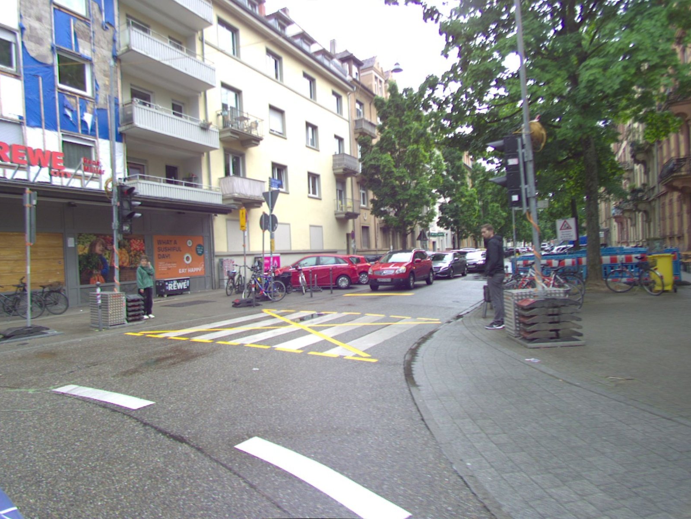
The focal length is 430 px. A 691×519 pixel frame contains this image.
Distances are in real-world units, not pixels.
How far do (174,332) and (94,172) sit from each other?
6915mm

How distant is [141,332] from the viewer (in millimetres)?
9522

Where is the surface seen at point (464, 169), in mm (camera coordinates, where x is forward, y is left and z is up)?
(43965, -11772, 8732)

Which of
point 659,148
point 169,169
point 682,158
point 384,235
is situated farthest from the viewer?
point 384,235

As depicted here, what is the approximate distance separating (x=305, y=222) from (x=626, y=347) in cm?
2247

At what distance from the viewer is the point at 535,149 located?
6.99 meters

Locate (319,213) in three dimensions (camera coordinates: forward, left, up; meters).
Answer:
(29.20, 1.81, 3.06)

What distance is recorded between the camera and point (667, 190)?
2819cm

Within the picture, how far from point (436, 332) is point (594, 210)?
891 centimetres

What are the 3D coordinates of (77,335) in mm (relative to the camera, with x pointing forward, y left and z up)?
(8756, 5668, -1570)

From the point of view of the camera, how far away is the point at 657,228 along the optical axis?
108ft

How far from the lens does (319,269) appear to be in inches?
747

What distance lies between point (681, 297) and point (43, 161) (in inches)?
673

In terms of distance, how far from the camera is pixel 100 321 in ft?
29.7

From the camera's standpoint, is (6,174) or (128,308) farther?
(6,174)

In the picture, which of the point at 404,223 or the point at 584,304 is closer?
the point at 584,304

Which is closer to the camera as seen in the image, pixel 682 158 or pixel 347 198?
pixel 682 158

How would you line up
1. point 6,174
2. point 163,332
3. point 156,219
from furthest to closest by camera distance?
1. point 156,219
2. point 6,174
3. point 163,332

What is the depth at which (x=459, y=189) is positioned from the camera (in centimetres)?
4486

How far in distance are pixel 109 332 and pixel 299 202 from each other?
1868cm

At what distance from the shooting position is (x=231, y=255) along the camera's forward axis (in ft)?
68.9

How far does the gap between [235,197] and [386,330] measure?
13.5m

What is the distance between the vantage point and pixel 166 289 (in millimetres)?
16648
